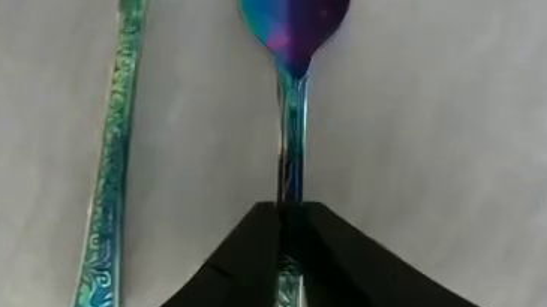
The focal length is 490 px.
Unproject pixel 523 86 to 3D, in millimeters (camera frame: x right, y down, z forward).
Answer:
(54, -14, 107)

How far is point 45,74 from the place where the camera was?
11.2 cm

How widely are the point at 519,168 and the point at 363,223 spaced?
0.117 feet

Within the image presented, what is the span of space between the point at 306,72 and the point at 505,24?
0.044 meters

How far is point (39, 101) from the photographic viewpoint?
112mm

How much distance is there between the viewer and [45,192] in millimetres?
115

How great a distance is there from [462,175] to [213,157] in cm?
5.5

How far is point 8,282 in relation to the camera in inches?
4.63

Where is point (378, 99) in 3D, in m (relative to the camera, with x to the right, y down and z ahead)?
(0.023, -0.012, 0.109)

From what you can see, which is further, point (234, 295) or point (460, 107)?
point (460, 107)

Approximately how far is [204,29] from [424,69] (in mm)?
49

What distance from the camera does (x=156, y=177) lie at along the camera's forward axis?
11.3 cm

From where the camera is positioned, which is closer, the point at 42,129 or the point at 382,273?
the point at 382,273

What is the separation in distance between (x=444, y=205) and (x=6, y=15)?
10.9 cm

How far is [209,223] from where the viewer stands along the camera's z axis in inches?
4.47

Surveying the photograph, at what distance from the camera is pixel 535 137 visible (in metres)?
0.108

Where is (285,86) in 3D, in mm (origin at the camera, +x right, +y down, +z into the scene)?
(2, -15, 107)

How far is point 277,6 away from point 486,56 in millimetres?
46

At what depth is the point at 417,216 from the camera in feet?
0.365

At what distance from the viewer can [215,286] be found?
0.068 m

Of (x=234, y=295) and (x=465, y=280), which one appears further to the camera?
(x=465, y=280)
